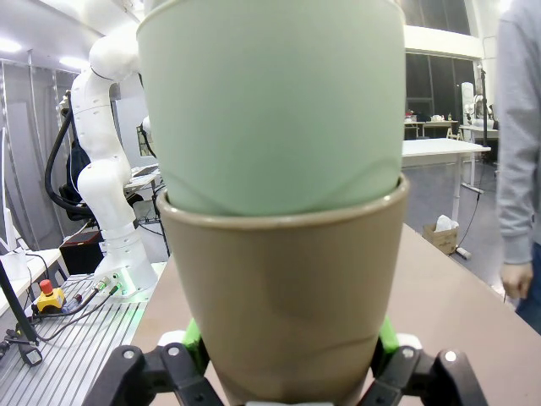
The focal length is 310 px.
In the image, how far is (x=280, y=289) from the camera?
6.9 centimetres

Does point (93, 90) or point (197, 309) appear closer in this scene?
point (197, 309)

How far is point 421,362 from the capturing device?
0.280 ft

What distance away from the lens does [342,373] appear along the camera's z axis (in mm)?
87

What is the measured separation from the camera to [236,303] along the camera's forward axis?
7.4 cm

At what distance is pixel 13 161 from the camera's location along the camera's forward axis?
8.650 ft

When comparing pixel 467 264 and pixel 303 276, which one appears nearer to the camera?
pixel 303 276

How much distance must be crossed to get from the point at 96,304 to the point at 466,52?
7.360 m

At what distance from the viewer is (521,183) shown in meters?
0.438

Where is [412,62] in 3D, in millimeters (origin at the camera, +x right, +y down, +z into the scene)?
(3116, -3340, 5621)

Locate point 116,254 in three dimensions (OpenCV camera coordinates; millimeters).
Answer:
(-445, 116, 796)

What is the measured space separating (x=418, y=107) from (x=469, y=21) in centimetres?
242.5

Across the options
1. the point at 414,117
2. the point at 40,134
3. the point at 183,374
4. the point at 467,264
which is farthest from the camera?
the point at 414,117

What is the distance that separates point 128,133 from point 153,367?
594.4 cm

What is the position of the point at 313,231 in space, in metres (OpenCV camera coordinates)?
(0.009, 0.004, 0.063)

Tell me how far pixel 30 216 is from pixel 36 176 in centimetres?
56.5

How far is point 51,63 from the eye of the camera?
3262mm

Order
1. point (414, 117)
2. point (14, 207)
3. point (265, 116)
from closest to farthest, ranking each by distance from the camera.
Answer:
point (265, 116)
point (14, 207)
point (414, 117)

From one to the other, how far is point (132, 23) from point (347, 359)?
157.34 inches

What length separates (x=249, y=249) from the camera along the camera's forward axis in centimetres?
6.5

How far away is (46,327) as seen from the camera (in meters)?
0.661

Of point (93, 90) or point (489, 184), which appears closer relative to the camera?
point (93, 90)

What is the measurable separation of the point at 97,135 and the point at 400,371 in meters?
0.842
